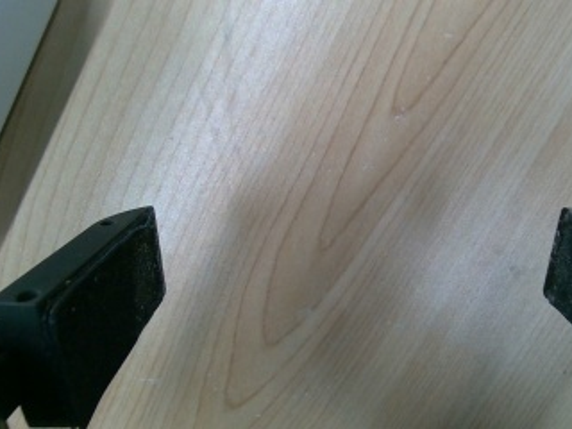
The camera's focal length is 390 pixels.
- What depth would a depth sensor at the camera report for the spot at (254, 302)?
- 5 inches
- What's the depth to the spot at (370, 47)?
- 5 inches
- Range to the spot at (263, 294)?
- 5 inches
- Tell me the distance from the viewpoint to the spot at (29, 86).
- 5 inches
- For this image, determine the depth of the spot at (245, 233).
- 5 inches
